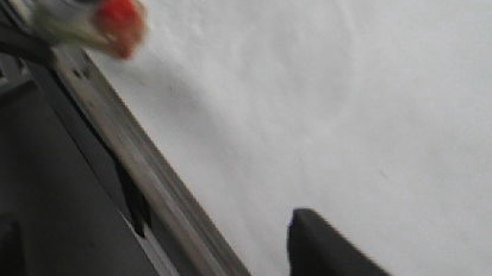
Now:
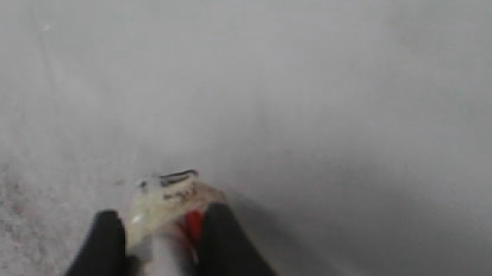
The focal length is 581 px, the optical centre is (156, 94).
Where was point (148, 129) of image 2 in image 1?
out of view
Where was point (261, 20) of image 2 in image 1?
out of view
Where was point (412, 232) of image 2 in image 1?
out of view
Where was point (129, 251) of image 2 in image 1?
on the gripper
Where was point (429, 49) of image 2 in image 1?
out of view
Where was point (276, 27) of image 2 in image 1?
out of view
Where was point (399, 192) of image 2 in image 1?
out of view
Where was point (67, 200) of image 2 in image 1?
out of view
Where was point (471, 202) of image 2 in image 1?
out of view
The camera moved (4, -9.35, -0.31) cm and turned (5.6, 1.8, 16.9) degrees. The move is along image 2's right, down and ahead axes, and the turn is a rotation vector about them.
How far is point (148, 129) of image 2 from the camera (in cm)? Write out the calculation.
In image 1: out of view, so can't triangulate
Estimated depth ≈ 20.8 cm
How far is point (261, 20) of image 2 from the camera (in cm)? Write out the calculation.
In image 1: out of view, so can't triangulate
Estimated depth ≈ 17.1 cm
